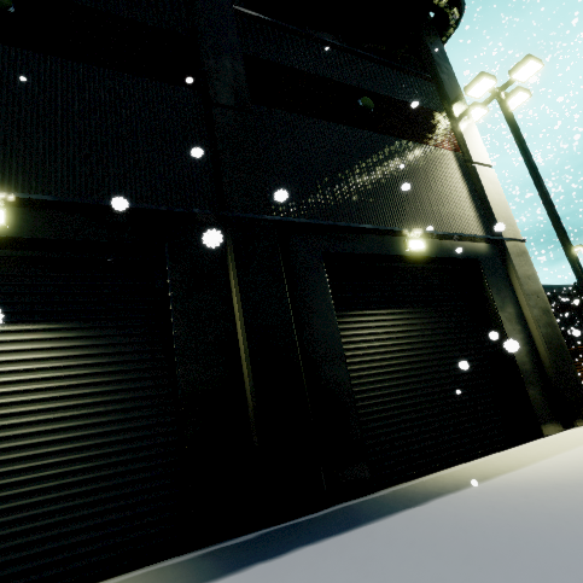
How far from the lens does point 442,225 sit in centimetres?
1006

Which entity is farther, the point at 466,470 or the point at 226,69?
the point at 226,69

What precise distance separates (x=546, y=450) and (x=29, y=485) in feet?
27.4

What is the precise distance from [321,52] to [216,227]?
662 cm

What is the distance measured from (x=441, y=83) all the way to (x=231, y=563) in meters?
13.7

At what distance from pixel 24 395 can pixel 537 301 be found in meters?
11.5

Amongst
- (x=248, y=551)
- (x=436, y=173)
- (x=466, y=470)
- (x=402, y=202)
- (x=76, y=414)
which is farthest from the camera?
(x=436, y=173)

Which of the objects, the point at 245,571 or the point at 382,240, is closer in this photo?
the point at 245,571

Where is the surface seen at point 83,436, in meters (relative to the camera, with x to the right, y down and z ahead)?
(-2.79, 1.94, 5.07)

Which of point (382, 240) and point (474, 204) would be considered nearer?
point (382, 240)

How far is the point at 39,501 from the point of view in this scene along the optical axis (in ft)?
15.1

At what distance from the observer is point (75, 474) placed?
488 centimetres

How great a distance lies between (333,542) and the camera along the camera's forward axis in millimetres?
4283

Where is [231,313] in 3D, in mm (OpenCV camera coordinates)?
(-1011, 351, 6366)

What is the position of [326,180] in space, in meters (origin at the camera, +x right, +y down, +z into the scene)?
(0.76, -2.48, 8.60)

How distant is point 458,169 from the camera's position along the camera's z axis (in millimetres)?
11405

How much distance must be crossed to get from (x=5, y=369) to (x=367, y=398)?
5.90 m

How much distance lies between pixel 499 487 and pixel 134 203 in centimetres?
666

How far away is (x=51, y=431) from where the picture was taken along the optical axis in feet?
16.1

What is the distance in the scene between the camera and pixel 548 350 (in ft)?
32.5

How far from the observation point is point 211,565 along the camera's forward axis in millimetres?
4199

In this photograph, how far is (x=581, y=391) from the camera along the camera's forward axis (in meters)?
9.94

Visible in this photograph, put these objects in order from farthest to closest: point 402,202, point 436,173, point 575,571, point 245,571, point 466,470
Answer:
point 436,173
point 402,202
point 466,470
point 245,571
point 575,571
